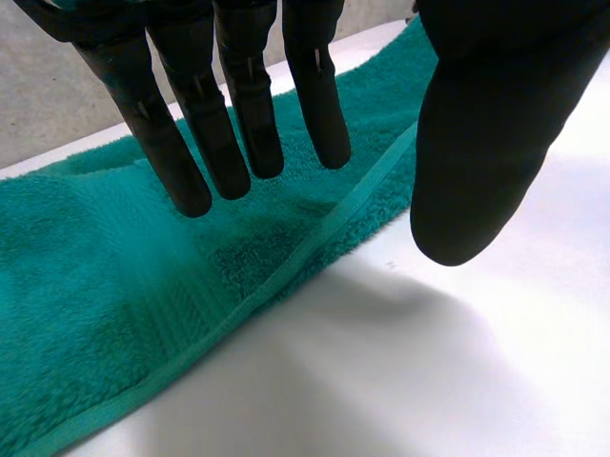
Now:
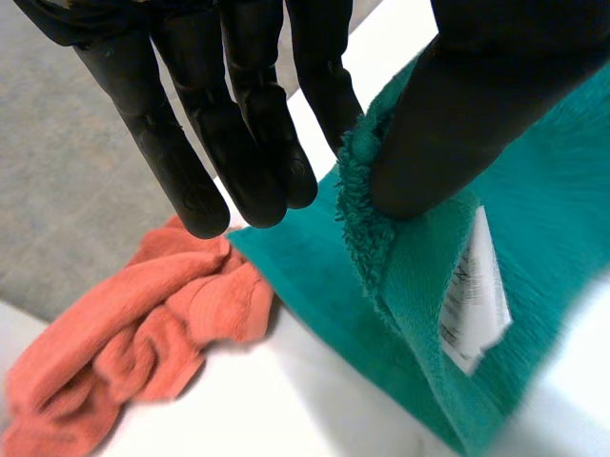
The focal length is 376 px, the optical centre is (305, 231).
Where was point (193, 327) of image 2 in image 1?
out of view
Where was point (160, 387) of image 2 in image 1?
out of view
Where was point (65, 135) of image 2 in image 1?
out of view
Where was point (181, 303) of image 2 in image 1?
out of view
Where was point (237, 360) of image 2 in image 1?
out of view
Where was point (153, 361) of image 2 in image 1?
out of view
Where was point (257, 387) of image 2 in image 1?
out of view
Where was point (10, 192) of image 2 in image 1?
out of view
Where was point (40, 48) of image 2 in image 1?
out of view
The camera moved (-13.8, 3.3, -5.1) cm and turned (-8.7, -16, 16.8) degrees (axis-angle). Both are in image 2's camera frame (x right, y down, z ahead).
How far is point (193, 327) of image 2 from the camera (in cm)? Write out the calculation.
Match in image 1: out of view, so can't triangulate
Depth ≈ 29.8 cm
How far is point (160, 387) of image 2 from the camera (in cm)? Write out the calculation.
Match in image 1: out of view, so can't triangulate
Depth ≈ 30.7 cm
